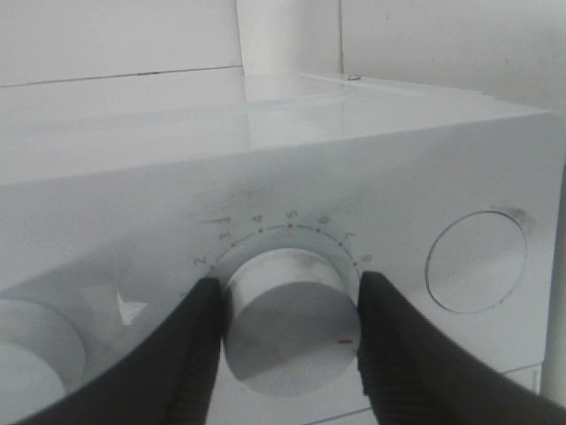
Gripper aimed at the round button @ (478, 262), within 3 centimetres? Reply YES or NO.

NO

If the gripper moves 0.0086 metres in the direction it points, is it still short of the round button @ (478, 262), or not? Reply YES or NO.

YES

